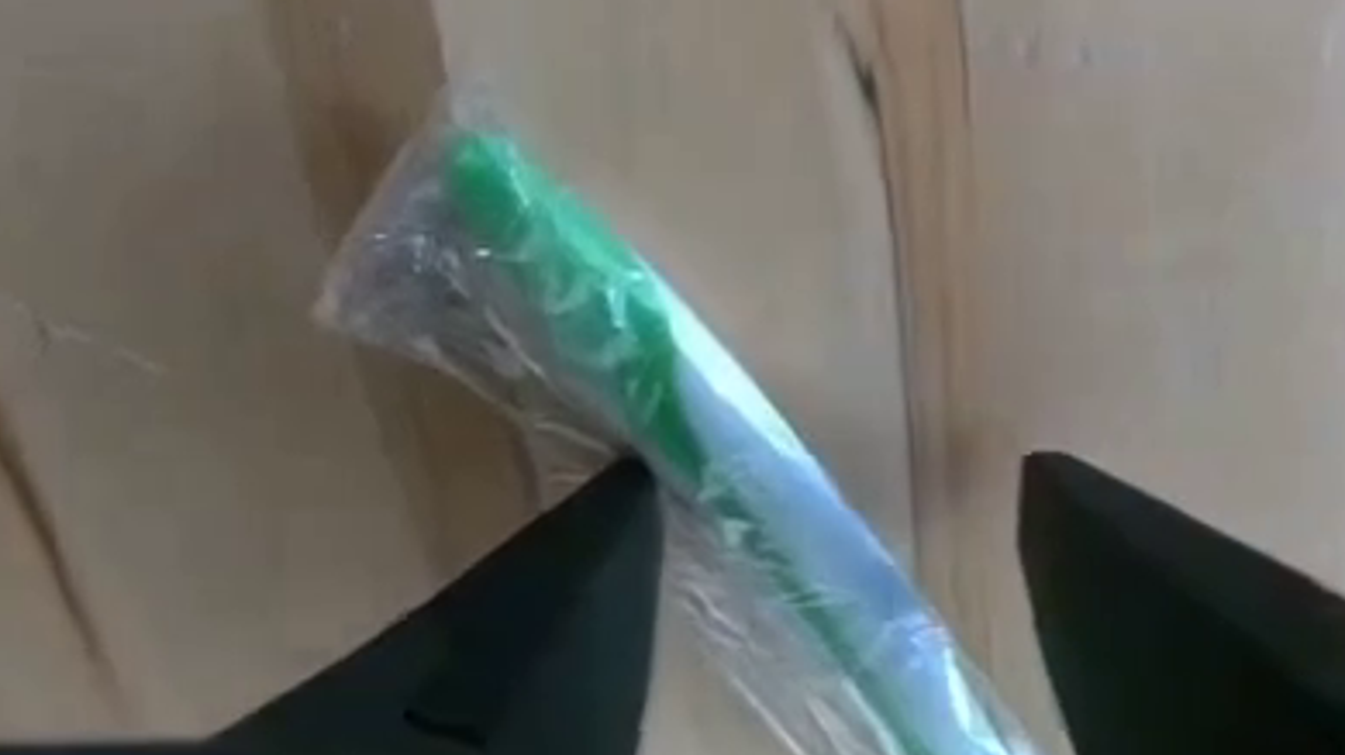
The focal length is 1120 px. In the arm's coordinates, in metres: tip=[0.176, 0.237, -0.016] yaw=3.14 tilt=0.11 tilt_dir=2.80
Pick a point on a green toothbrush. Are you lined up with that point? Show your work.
Green toothbrush: at (656, 429)
Spot straight below the gripper: (857, 492)
Gap right in the picture ≈ -0.020 m
Gap up in the picture ≈ 0.013 m
Picture right, in the arm's axes = (cos(yaw), sin(yaw)) = (cos(3.14), sin(3.14)) = (-1.000, 0.002)
Picture up, in the arm's axes = (-sin(yaw), cos(yaw)) = (-0.002, -1.000)
Move = gap right · picture right + gap up · picture up = -0.020 · (-1.000, 0.002) + 0.013 · (-0.002, -1.000) = (0.020, -0.013) m
New position = tip + move = (0.176, 0.237) + (0.020, -0.013) = (0.196, 0.224) m
Distance to move = √(0.020² + (-0.013)²) = 0.024 m
Lined up (within 0.02 m)? 0.024 ≥ 0.02, so no
